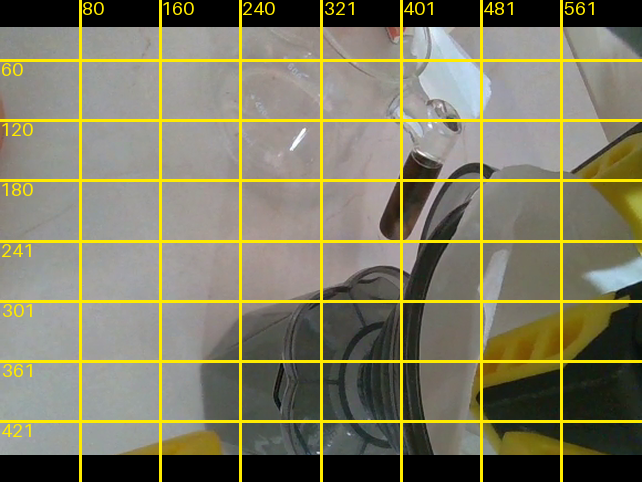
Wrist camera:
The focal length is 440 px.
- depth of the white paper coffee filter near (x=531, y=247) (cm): 11.7
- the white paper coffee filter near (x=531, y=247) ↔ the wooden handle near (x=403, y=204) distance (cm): 15.2
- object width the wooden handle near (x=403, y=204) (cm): 2.1
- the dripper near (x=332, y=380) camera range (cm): 16.2
